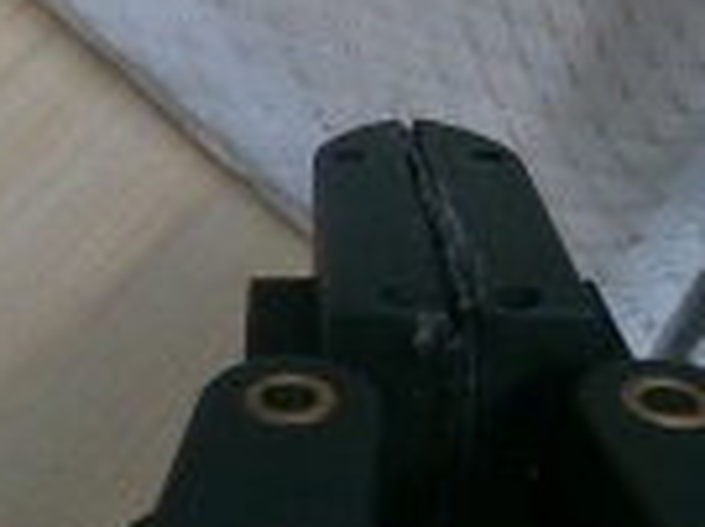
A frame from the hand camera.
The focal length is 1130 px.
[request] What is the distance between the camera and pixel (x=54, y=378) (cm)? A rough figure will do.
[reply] 13 centimeters
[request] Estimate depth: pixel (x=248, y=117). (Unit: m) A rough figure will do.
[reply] 0.14 meters
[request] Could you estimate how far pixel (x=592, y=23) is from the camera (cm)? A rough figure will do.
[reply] 16 centimeters
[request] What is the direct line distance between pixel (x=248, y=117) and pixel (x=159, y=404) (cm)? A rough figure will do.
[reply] 4 centimeters
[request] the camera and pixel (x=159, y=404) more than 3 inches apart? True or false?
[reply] True
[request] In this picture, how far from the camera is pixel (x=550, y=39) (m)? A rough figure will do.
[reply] 0.16 meters
